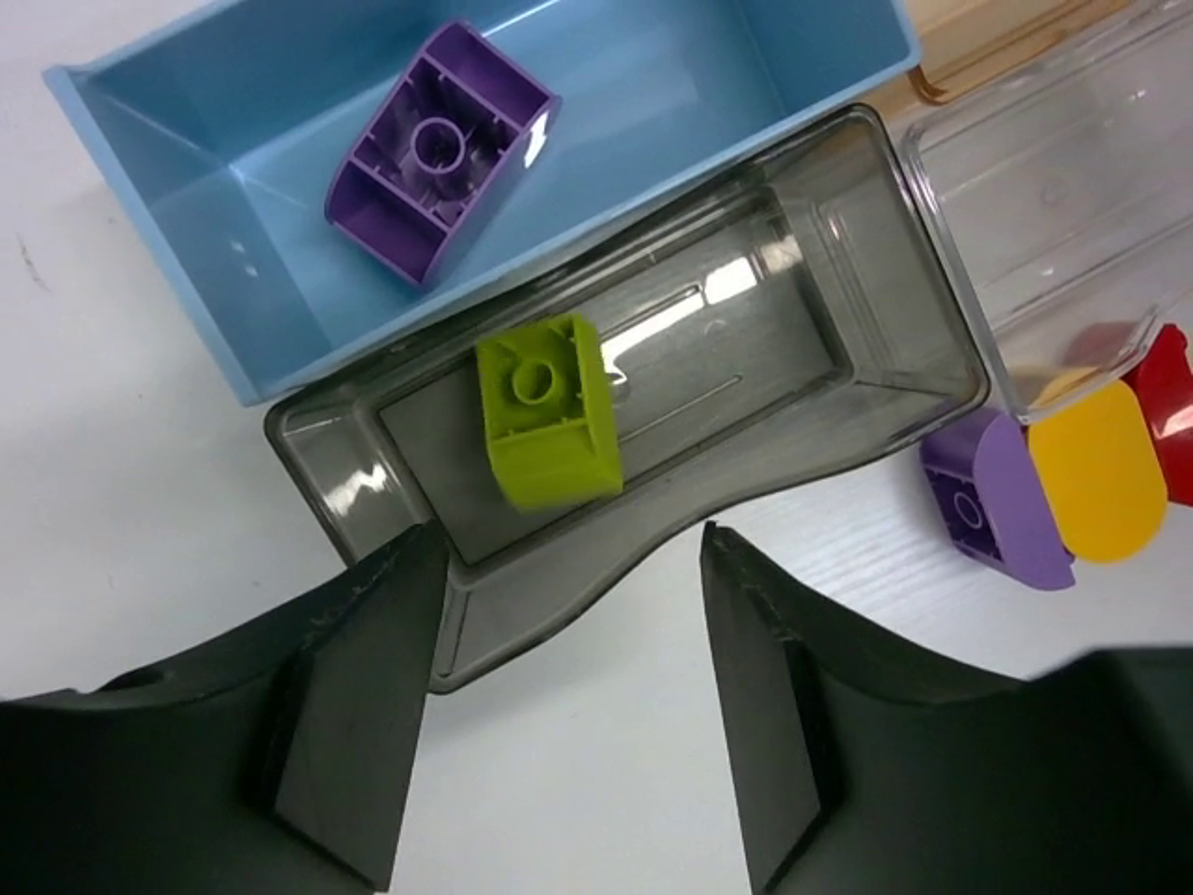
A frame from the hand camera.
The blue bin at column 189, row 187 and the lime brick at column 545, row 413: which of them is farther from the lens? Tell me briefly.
Farther: the lime brick

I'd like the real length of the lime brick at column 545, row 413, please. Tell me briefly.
Somewhere around 5.7 centimeters.

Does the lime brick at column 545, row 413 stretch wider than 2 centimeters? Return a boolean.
true

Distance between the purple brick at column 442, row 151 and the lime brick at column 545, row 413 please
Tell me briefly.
Around 7.5 centimeters.

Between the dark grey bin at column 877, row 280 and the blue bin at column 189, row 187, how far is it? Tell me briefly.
17.9 centimeters

